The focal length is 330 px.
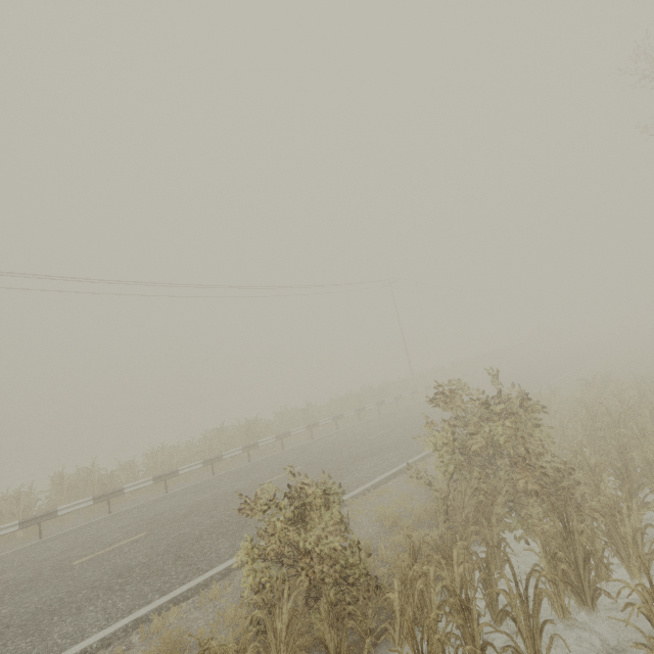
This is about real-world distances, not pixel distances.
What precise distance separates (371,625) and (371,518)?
3708 mm

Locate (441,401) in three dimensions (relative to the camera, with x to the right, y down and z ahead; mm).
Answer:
(2802, 1805, 7969)

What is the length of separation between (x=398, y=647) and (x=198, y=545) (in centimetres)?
572

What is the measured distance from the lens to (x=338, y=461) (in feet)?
44.6

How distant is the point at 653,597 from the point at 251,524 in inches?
335

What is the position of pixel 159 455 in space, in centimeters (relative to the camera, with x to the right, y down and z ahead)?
(-793, 609, 1552)

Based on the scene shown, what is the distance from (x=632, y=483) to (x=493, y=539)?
378 cm

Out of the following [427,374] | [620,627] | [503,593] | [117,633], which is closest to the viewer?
[503,593]

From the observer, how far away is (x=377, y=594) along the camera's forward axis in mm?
5969

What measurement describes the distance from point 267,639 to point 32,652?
490 cm

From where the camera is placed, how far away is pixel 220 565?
7.74 m

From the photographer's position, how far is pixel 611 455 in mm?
8727

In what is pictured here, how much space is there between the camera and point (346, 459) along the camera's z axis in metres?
13.7

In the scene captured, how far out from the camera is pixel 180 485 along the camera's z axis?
1478cm

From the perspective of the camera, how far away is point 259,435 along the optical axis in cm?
1875

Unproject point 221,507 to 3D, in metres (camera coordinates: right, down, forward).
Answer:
(-3.51, 5.99, 10.85)

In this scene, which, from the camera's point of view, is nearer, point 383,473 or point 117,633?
point 117,633

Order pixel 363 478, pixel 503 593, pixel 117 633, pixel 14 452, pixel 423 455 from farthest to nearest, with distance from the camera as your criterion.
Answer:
pixel 14 452 → pixel 423 455 → pixel 363 478 → pixel 117 633 → pixel 503 593

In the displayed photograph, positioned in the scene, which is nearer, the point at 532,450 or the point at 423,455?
the point at 532,450
